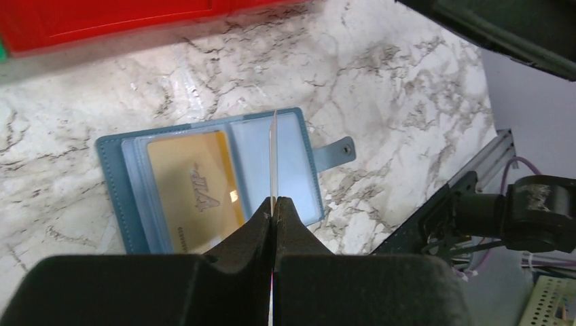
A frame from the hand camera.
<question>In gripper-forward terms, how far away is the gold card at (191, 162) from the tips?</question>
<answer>roughly 4.6 cm</answer>
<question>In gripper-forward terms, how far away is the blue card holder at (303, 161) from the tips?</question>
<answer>roughly 8.4 cm</answer>
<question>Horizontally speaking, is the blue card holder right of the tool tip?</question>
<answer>yes</answer>
